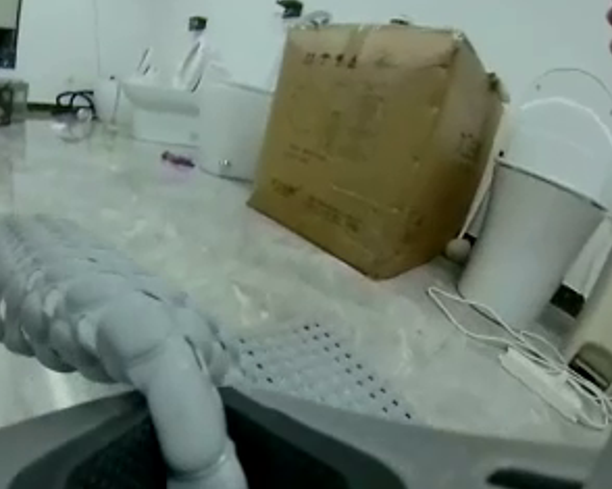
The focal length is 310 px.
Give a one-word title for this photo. Workspace
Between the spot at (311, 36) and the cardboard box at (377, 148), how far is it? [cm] about 42 cm
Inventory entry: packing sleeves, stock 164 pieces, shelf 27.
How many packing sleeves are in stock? There are 164 pieces in stock.
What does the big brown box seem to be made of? It seems to be made of cardboard.
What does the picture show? A tilted, wide-angle view of a pale, shiny surface with a large brown box, a white bin-like container, a white power strip with a cord, and a bumpy grey object in the foreground.
